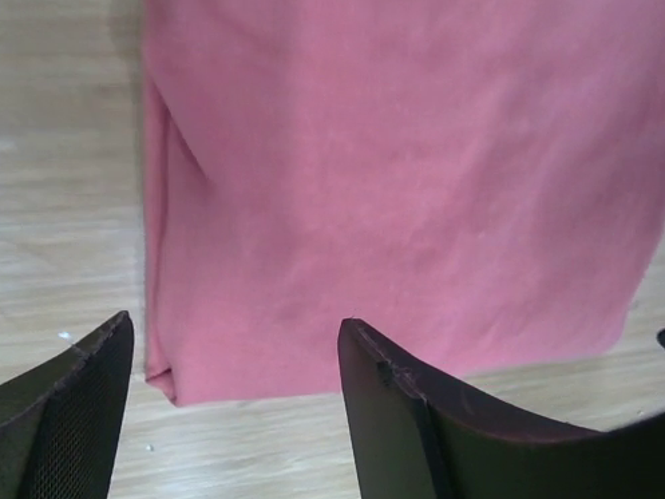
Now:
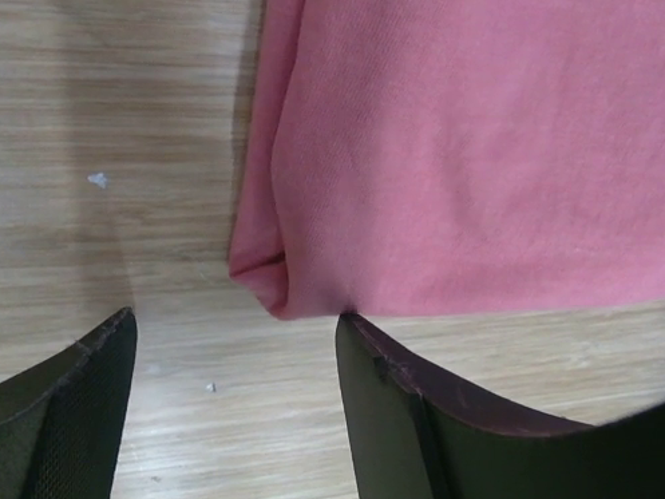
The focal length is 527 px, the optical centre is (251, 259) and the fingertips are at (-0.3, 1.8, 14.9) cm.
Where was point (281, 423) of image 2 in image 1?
[203, 469]
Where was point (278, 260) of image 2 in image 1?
[169, 371]
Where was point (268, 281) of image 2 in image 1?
[167, 383]
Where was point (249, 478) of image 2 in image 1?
out of view
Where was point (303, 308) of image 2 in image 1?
[188, 399]
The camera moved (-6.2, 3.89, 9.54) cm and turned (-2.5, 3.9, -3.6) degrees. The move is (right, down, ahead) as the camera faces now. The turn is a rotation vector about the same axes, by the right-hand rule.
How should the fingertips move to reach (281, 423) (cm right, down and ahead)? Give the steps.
In image 1: (203, 469)
Lens distortion: small
Corrected for the turn = (203, 469) rotated by (2.5, -3.9, 3.6) degrees = (155, 440)
Shift in x = 155 − 281 = -126 px
Pixels from centre = 155 − 251 = -96 px
Depth = (focal length × move right − pixels from centre × move ahead) ÷ shift = (527 × (-6.2) − (-96) × 9.54) ÷ (-126) = (-3267.4 − (-915.84)) ÷ (-126) = -2351.56 ÷ (-126) = 18.7 cm
Right of the camera = (x − centre x) × depth ÷ focal length = (281 − 251) × 18.7 ÷ 527 = 1.1 cm
Down from the camera = (y − centre y) × depth ÷ focal length = (423 − 259) × 18.7 ÷ 527 = 5.8 cm
Offset = (right, down, depth) − fingertips = (1.1, 5.8, 18.7) − (-0.3, 1.8, 14.9) = (1.4, 4.0, 3.8) cm
Would closing now pinch that exact spot? no
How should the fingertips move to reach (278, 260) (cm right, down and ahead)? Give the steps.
In image 1: (169, 371)
Lens distortion: small
Corrected for the turn = (169, 371) rotated by (2.5, -3.9, 3.6) degrees = (126, 342)
Shift in x = 126 − 278 = -152 px
Pixels from centre = 126 − 251 = -125 px
Depth = (focal length × move right − pixels from centre × move ahead) ÷ shift = (527 × (-6.2) − (-125) × 9.54) ÷ (-152) = (-3267.4 − (-1192.5)) ÷ (-152) = -2074.9 ÷ (-152) = 13.7 cm
Right of the camera = (x − centre x) × depth ÷ focal length = (278 − 251) × 13.7 ÷ 527 = 0.7 cm
Down from the camera = (y − centre y) × depth ÷ focal length = (260 − 259) × 13.7 ÷ 527 = 0.0 cm
Offset = (right, down, depth) − fingertips = (0.7, 0.0, 13.7) − (-0.3, 1.8, 14.9) = (1.0, -1.8, -1.2) cm
Would closing now pinch that exact spot? no
